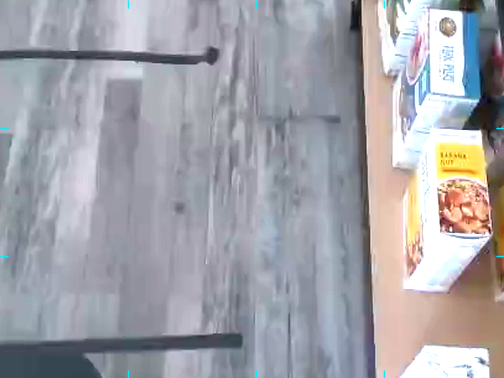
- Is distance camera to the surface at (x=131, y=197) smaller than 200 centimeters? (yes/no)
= yes
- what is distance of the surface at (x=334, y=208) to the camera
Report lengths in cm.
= 105.4
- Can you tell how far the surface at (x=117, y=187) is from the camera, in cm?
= 108.4
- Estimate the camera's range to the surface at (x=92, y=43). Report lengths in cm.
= 119.4
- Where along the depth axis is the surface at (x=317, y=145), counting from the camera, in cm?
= 109.6
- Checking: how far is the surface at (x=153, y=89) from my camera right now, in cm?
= 114.2
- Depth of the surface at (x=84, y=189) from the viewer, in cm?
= 108.3
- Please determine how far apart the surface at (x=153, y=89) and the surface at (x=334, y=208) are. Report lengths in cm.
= 33.1
